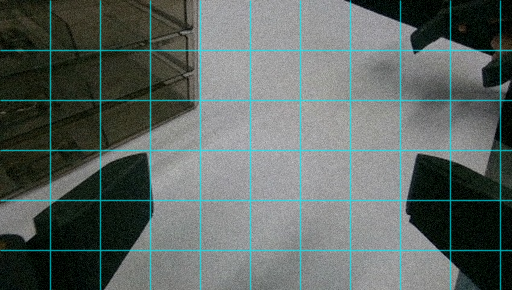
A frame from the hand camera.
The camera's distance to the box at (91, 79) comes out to 15.1 cm.
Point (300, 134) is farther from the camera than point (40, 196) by 7.7 cm.
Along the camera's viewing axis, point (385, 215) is 19.0 cm out.
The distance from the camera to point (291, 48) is 35.2 cm.
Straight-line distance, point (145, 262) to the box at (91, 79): 10.9 cm.
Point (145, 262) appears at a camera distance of 14.3 cm.
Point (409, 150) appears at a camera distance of 24.5 cm.
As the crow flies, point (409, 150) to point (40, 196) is 28.9 cm.
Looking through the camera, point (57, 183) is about 16.6 cm away.
